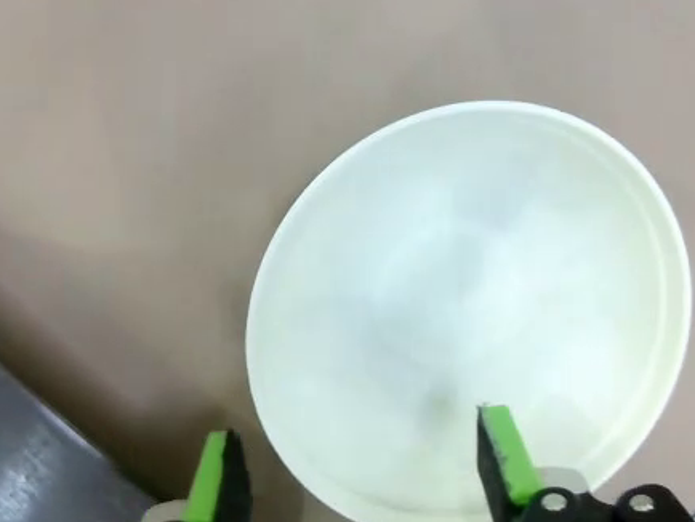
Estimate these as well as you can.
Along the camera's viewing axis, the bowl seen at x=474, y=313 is 15 centimetres out.
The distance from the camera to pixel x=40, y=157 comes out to 14 centimetres.
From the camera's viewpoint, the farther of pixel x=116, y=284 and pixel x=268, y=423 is pixel x=116, y=284.
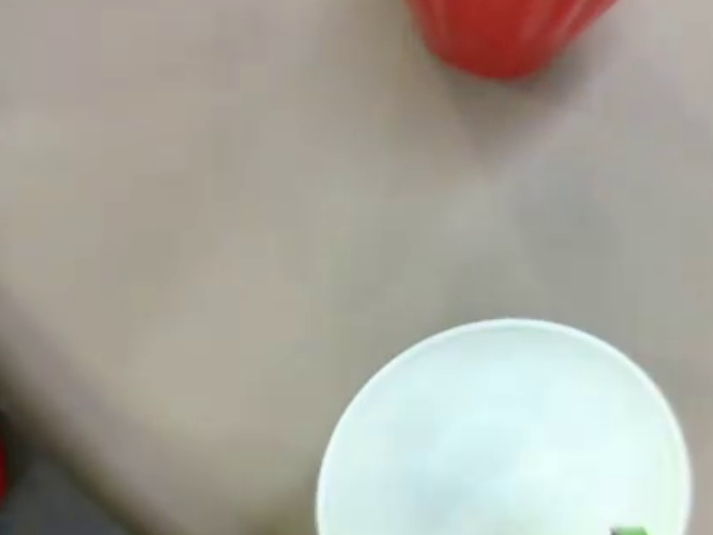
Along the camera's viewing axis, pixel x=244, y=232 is 21 centimetres out.
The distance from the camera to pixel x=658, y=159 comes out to 20 centimetres.
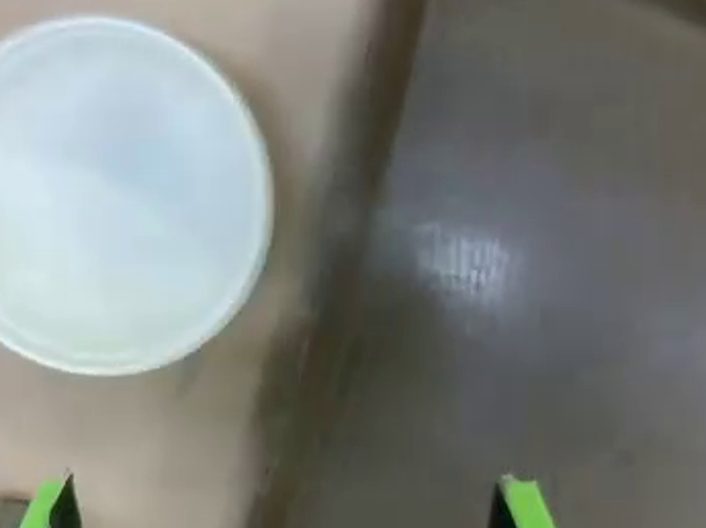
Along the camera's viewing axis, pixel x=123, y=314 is 27 centimetres out.
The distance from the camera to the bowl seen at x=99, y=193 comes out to 26 centimetres.
